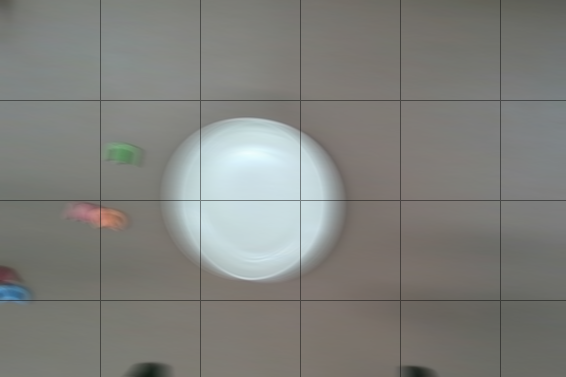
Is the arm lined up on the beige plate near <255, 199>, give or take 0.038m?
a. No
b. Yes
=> a
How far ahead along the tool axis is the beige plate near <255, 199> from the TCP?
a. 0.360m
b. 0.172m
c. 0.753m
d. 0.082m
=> a
